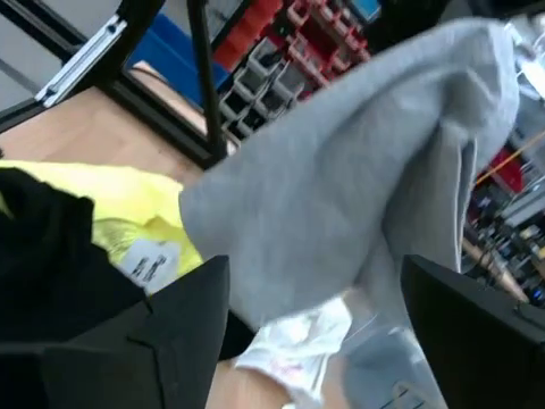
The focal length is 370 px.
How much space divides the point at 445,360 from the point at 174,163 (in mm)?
534

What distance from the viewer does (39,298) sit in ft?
0.794

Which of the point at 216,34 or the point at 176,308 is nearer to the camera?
the point at 176,308

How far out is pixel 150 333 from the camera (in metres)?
0.062

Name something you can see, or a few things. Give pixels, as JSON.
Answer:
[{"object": "grey cloth", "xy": [368, 193]}]

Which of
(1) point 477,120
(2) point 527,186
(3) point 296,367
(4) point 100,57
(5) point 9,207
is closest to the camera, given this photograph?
(1) point 477,120

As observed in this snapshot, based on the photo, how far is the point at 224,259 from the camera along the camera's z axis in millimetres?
103

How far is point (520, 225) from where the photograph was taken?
475.5 centimetres

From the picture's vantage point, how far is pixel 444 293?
82mm

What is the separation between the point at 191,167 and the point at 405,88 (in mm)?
473

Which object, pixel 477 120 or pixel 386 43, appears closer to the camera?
pixel 477 120

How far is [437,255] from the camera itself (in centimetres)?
16.6

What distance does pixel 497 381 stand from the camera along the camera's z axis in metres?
0.065

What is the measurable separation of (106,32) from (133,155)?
0.540 feet

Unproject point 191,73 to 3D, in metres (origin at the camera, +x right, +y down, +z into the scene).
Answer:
(-0.495, -0.800, 2.247)

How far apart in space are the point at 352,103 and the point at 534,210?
18.561ft

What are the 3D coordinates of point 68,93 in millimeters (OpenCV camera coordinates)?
(-272, -148, 492)

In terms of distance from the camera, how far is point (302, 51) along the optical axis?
2.178 meters
